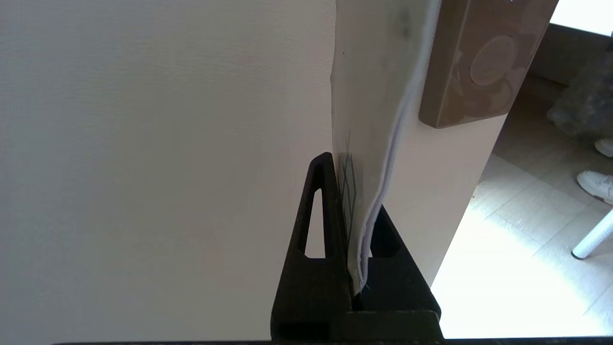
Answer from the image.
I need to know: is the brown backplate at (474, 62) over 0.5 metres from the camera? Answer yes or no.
no
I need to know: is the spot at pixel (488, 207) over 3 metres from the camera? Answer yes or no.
no
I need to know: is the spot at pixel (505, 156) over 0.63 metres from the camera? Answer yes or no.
yes
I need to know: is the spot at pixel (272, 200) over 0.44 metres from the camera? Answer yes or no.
no
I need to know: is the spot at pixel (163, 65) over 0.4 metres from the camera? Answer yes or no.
no
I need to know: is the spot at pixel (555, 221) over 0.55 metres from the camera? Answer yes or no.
yes
